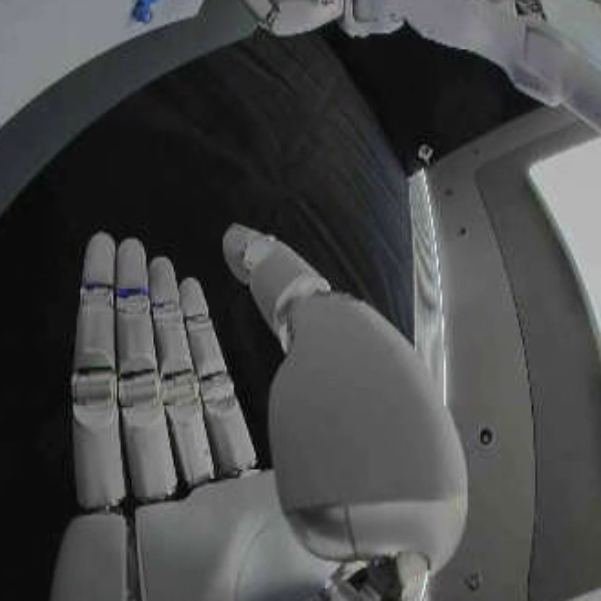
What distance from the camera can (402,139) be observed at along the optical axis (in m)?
1.981

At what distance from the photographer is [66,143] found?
0.231 meters

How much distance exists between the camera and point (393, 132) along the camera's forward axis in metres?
1.954

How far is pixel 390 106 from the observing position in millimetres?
1794

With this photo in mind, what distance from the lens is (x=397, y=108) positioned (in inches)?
70.33

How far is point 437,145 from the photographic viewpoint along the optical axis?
1.923 m

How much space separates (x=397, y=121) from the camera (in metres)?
1.872

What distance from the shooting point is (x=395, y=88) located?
5.459 feet

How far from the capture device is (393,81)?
5.330 ft
